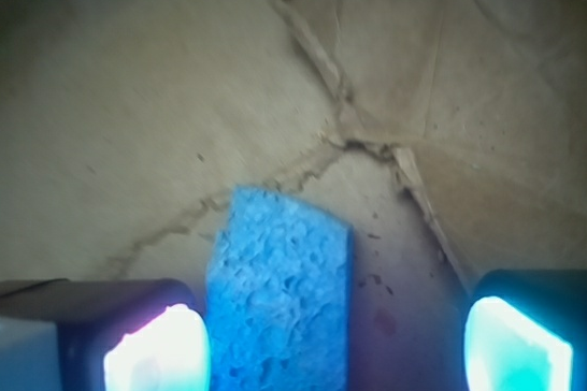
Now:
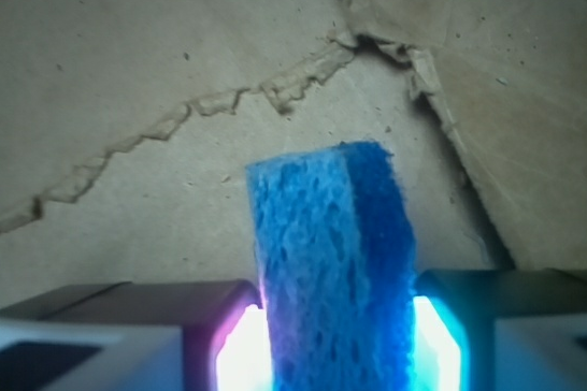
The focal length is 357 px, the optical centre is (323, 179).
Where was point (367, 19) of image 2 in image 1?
[353, 126]
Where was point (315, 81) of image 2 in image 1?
[311, 175]
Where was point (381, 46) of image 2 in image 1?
[367, 146]
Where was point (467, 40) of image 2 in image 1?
[442, 132]
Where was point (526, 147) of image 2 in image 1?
[495, 228]
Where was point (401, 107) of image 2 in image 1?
[386, 195]
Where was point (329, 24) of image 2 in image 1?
[322, 121]
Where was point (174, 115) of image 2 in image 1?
[192, 211]
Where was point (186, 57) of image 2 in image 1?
[200, 158]
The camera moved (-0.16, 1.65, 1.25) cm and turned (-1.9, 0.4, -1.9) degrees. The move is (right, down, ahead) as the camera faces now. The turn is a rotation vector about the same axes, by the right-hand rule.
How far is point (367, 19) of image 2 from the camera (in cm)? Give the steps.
Match in image 1: (353, 126)
Lens distortion: small
Without the rotation = (353, 126) rotated by (1.9, -0.4, 1.9) degrees = (353, 115)
Shift in y = 115 − 19 = 96 px
Pixels from centre = 115 − 179 = -64 px
Depth = (focal length × move down − pixels from centre × move ahead) ÷ shift = (357 × 1.65 − (-64) × 1.25) ÷ 96 = (589.05 − (-80)) ÷ 96 = 669.05 ÷ 96 = 7.0 cm
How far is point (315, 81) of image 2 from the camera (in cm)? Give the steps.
Match in image 1: (311, 175)
Lens distortion: small
Without the rotation = (311, 175) rotated by (1.9, -0.4, 1.9) degrees = (309, 163)
Shift in y = 163 − 81 = 82 px
Pixels from centre = 163 − 179 = -16 px
Depth = (focal length × move down − pixels from centre × move ahead) ÷ shift = (357 × 1.65 − (-16) × 1.25) ÷ 82 = (589.05 − (-20)) ÷ 82 = 609.05 ÷ 82 = 7.4 cm
